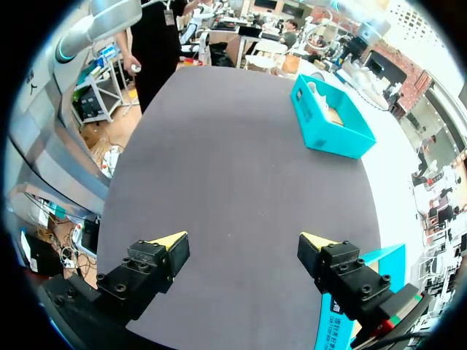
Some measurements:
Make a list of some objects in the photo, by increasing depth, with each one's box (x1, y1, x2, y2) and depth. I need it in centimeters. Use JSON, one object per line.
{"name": "teal plastic bin", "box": [290, 75, 376, 159], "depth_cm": 45.7}
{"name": "white chair", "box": [244, 40, 287, 74], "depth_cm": 137.1}

